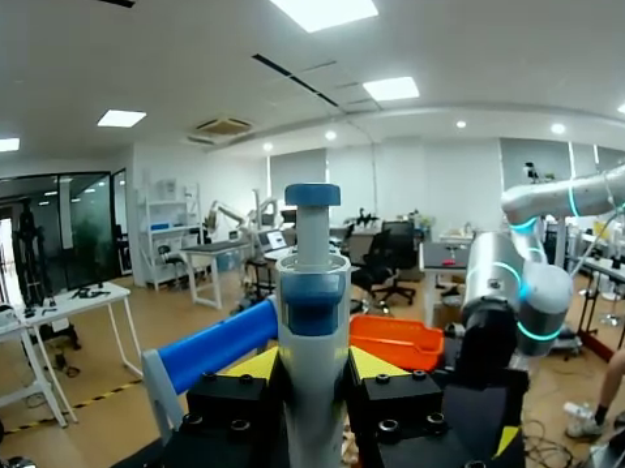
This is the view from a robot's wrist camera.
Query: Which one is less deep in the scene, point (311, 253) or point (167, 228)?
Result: That's point (311, 253).
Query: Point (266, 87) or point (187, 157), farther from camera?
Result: point (187, 157)
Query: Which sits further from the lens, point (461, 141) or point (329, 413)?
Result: That would be point (461, 141).
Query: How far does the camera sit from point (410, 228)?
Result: Roughly 3.53 metres.
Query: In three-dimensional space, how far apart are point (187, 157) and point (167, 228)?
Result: Estimated: 1.57 metres.
